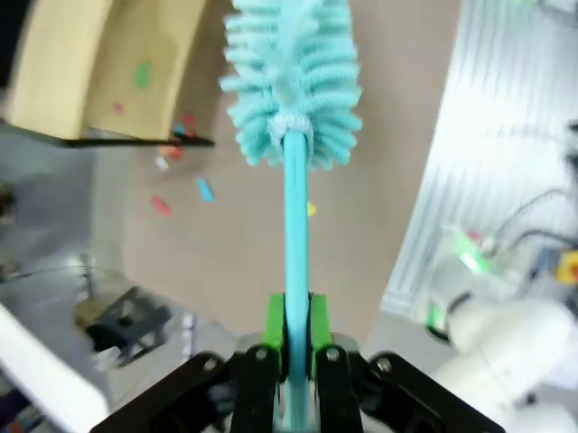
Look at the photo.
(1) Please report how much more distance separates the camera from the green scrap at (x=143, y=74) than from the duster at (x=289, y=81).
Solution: 12.8 in
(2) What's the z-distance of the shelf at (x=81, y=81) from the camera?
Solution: 11.0 in
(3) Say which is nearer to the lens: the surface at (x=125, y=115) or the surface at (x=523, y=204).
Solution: the surface at (x=125, y=115)
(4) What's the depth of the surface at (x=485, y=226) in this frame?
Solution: 25.2 in
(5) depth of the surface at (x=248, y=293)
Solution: 26.3 in
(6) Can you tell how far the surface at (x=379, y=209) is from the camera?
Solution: 22.2 in
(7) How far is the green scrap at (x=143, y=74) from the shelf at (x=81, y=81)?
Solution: 7.8 in
